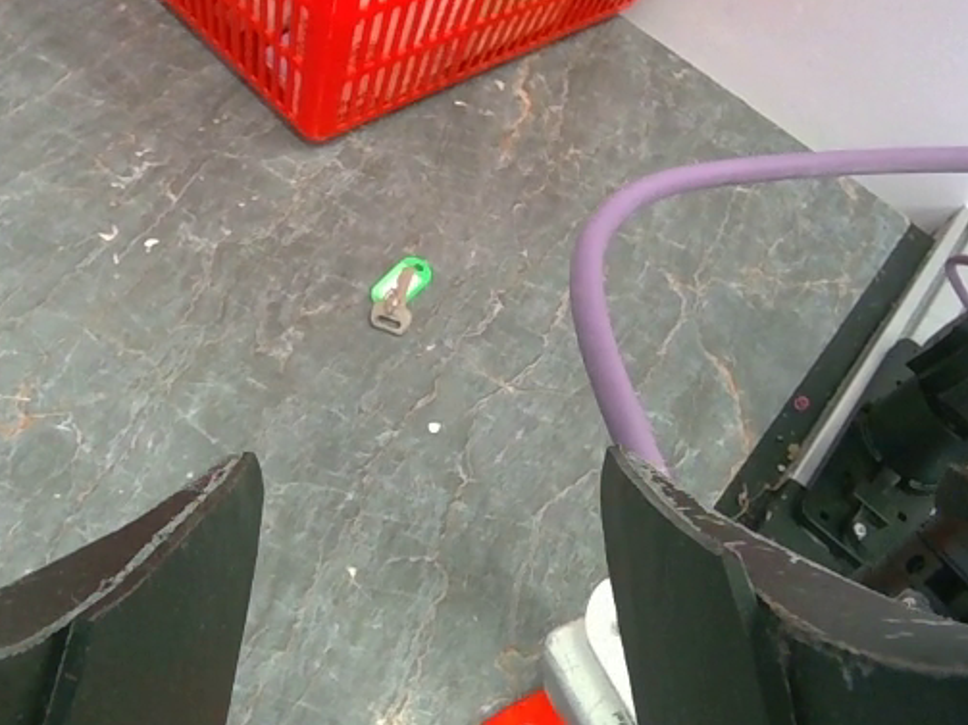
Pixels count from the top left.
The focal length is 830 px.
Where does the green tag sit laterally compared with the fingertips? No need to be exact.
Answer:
Roughly 2 centimetres to the left.
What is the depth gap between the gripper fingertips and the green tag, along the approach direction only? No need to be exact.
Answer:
Looks like 31 centimetres.
